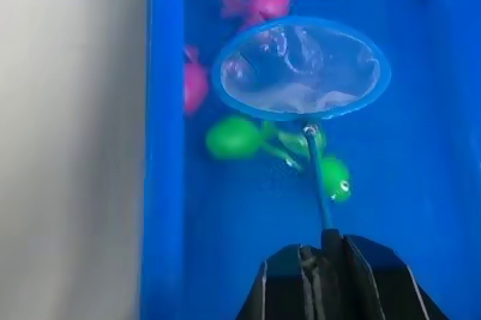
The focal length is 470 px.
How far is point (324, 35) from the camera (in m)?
0.191
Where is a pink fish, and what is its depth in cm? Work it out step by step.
Pixel: (266, 1)
Edges: (222, 7), (289, 7)
Size in the image = 289 - 222 = 67 px
Actual size: about 3.1 cm
Distance = focal length * actual size / size in the image = 470 * 3.1 / 67 = 21.7 cm
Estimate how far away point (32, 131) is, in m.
0.176
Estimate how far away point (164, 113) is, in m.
0.153
